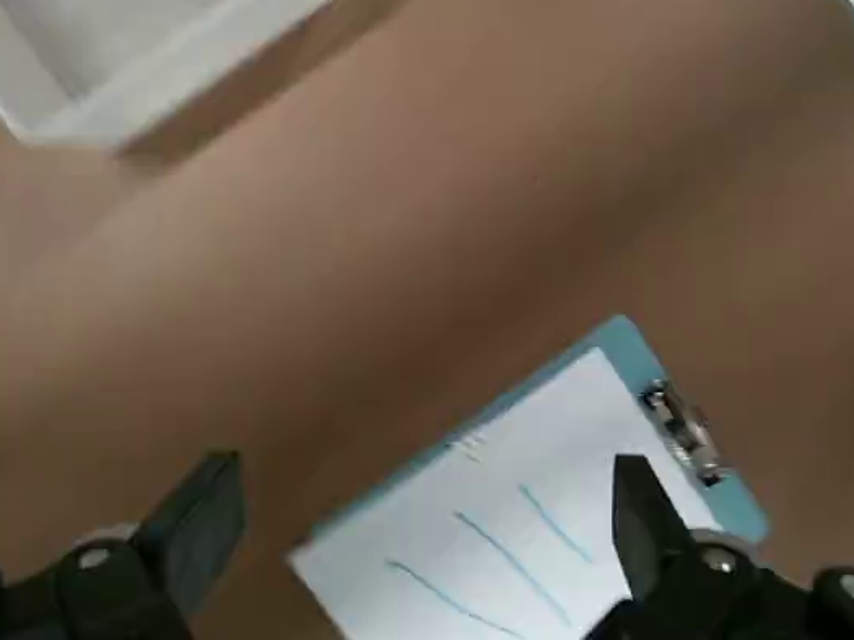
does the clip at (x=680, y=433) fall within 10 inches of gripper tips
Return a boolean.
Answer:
False
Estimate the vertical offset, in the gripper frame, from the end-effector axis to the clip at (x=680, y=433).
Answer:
Down 5.4 inches
